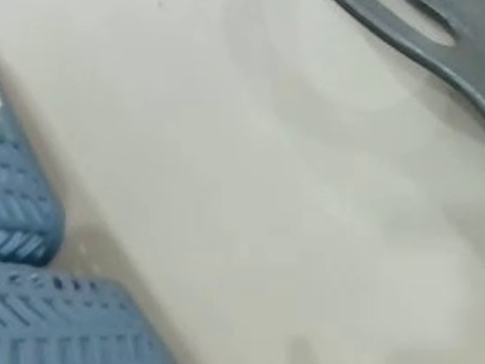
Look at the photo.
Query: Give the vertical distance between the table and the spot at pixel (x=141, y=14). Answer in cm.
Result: Approximately 0.0cm.
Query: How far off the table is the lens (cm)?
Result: Approximately 24.6cm.
